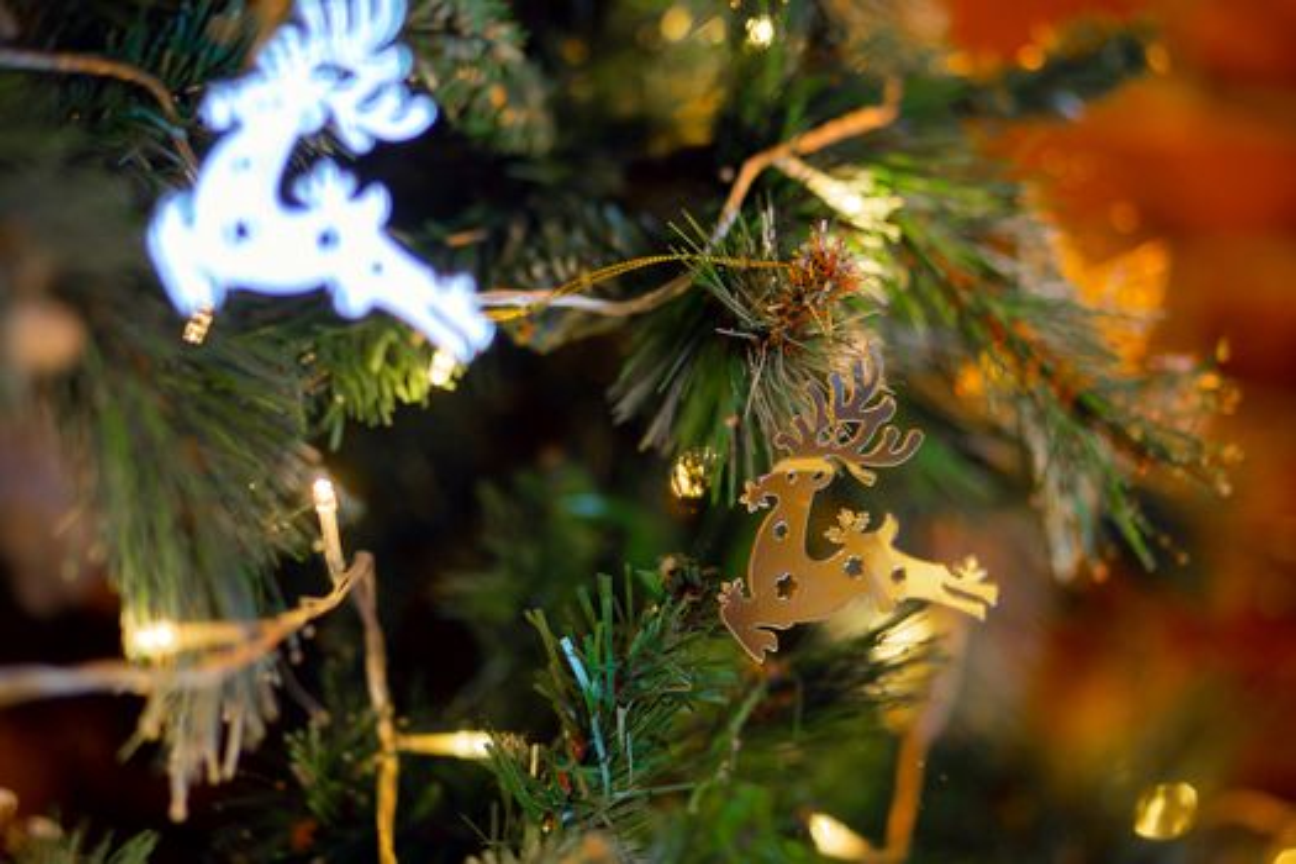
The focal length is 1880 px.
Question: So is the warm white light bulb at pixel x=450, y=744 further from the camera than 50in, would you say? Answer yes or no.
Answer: No

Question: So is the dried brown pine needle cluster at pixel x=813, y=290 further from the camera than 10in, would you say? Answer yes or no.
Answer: Yes

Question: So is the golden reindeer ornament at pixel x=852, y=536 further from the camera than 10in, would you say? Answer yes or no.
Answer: Yes

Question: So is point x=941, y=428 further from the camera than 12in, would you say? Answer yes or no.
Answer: Yes

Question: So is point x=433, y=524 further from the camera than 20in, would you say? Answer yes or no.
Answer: Yes

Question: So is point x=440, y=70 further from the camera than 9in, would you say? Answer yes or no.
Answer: Yes

